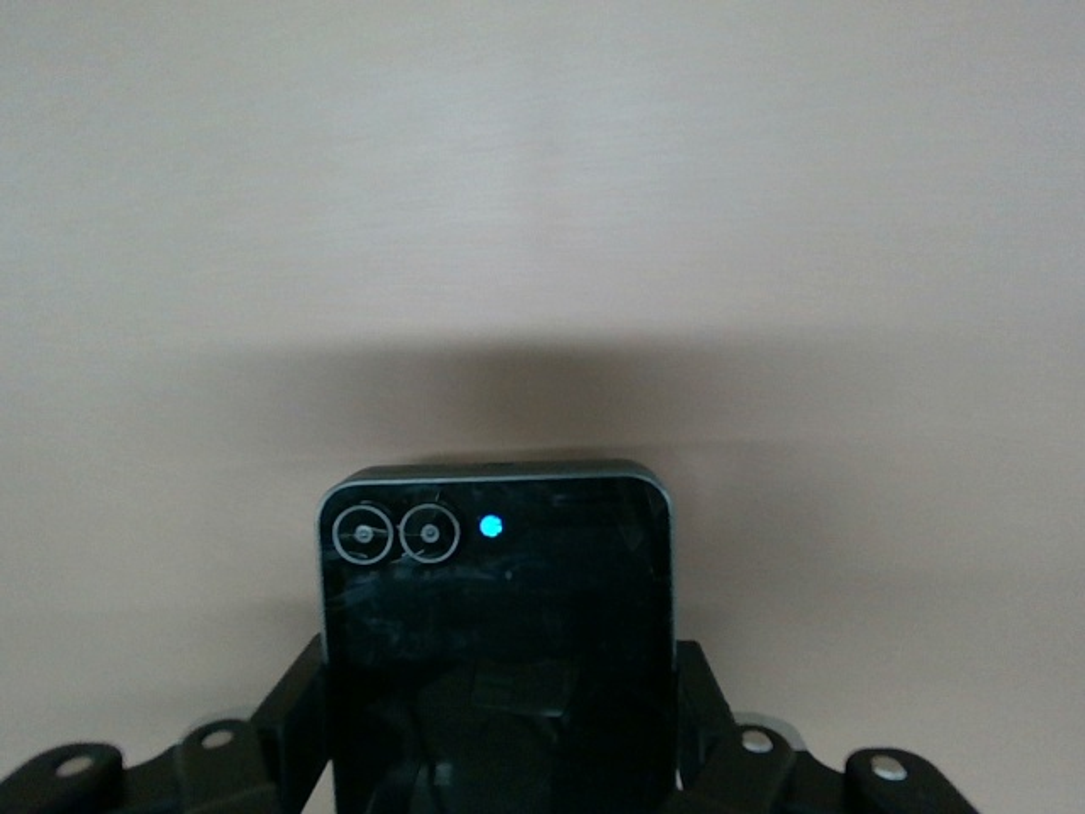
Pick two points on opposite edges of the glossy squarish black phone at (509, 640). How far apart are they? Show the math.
True span ≈ 7.2 cm
Edge pixels: (323, 645), (671, 636)
Apparent span = √((671 - 323)² + (645 - 636)²) = 348 px
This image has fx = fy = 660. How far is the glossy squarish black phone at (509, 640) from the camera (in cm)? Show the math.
Distance from the camera = focal length · true span / apparent span = 660 · 7.2 / 348 = 13.7 cm
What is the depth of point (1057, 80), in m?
0.16
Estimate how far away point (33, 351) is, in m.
0.17
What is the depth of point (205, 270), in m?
0.17
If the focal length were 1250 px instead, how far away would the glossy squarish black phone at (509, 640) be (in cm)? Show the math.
Distance from the camera = focal length · true span / apparent span = 1250 · 7.2 / 348 = 25.9 cm
